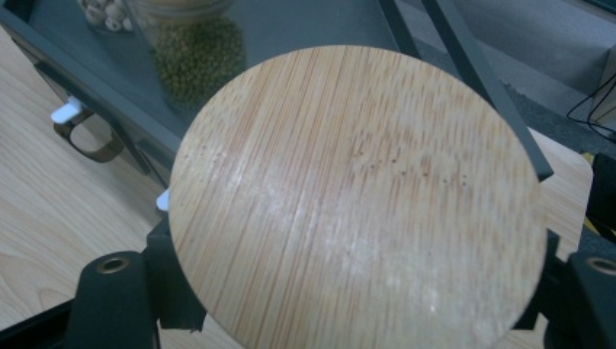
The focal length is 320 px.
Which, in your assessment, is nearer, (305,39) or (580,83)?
(305,39)

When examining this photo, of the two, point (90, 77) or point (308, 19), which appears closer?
point (90, 77)

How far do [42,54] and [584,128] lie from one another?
1.69m

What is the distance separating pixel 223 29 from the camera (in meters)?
0.17

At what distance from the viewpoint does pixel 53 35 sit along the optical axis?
228mm

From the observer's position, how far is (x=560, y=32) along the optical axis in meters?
1.60

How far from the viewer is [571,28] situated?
1.63 m

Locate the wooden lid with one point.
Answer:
(359,199)

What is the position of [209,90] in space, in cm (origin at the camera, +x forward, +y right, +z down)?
(19.5, -6.0, -5.2)

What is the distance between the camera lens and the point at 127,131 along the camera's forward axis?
0.21m

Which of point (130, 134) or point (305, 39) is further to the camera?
point (305, 39)

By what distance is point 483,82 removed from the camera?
0.17 m

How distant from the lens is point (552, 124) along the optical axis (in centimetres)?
127.3

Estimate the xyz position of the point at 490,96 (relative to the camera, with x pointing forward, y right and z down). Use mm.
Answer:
(171, 99, -42)

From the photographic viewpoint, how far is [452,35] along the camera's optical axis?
195mm

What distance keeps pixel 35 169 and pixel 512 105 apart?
15.26 inches

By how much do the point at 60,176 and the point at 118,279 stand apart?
295 mm

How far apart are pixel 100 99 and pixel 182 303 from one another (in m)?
0.16
